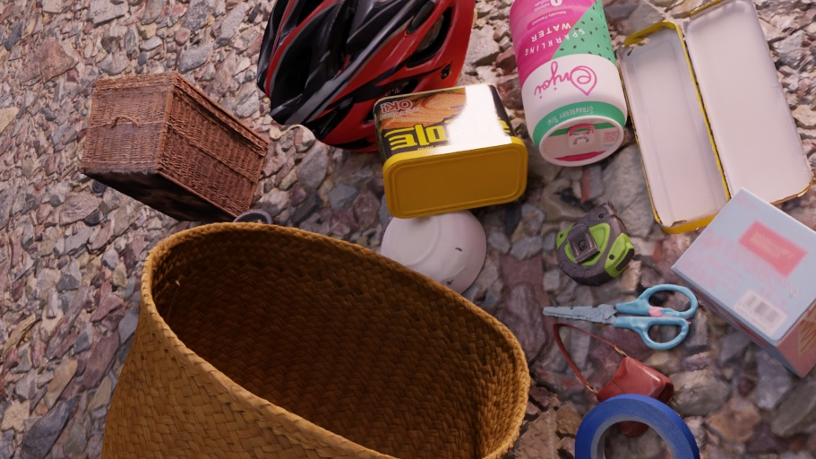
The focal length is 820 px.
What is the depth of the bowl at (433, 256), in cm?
79.4
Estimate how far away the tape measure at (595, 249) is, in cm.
70.4
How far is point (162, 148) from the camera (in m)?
0.90
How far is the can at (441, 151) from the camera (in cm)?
77.5
